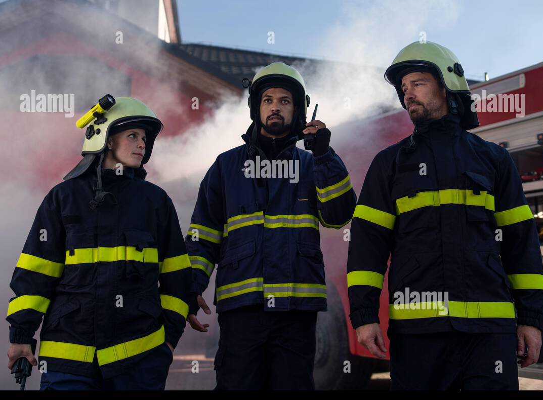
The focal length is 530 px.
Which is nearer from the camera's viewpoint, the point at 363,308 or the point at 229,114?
the point at 363,308

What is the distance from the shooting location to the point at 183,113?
25.3 feet

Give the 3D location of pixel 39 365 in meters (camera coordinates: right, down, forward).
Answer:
(-0.97, 0.69, 2.23)

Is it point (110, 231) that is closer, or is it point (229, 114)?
point (110, 231)

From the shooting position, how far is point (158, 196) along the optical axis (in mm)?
2641

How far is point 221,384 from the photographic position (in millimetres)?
2407

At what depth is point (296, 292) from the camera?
2.42m

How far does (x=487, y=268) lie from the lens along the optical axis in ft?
6.96

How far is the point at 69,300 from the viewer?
229 centimetres

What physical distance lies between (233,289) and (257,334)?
24 cm

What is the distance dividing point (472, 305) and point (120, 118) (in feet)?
5.87

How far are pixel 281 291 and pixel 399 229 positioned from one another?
59 cm

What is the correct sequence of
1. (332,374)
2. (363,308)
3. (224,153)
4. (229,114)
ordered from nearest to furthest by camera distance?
(363,308) → (224,153) → (332,374) → (229,114)

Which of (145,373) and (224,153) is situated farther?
(224,153)

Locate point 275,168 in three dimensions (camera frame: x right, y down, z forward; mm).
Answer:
(20, -160, 2690)

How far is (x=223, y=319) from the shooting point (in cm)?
253

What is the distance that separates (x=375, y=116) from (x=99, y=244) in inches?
119

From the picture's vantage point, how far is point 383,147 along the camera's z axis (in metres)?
4.56

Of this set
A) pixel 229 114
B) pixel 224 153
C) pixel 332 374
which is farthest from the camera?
pixel 229 114

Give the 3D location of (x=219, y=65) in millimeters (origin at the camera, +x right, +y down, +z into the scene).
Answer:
(-1158, -3012, 11887)

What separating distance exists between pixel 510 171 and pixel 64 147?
20.6 feet

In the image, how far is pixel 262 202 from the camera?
2604mm
